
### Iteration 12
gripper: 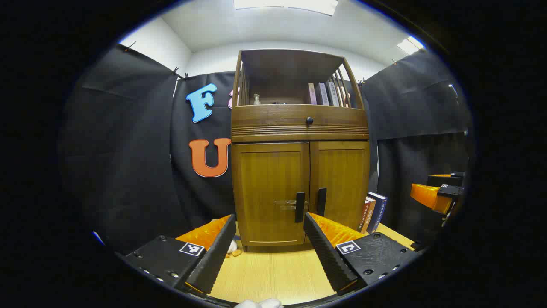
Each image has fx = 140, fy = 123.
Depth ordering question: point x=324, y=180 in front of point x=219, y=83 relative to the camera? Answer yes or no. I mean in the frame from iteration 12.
Yes.
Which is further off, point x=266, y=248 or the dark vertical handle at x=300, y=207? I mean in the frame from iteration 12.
Point x=266, y=248.

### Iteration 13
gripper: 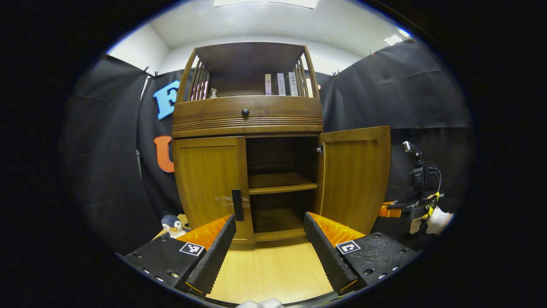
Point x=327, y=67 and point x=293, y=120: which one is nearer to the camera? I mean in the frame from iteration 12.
Point x=293, y=120.

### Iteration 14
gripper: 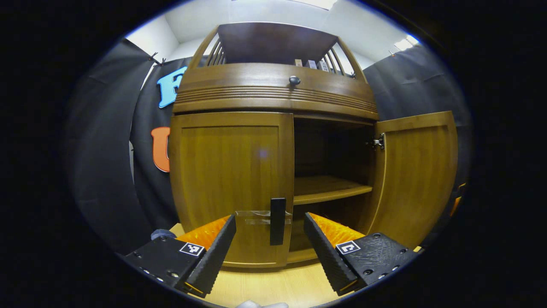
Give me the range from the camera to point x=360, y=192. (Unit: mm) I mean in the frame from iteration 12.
461 mm.
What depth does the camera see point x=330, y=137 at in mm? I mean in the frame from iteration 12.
447 mm.
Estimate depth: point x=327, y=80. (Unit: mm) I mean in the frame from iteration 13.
1074 mm.
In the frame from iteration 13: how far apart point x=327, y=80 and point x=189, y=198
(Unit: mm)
1479 mm.
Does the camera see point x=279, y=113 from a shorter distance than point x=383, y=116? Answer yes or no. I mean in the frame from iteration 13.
Yes.
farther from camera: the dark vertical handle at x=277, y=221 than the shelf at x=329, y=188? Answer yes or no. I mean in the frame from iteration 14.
No.
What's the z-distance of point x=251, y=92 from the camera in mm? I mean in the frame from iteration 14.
252 mm.
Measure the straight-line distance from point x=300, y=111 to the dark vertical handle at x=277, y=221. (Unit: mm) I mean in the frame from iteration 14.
264 mm.
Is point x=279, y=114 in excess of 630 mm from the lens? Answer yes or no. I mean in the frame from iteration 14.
No.
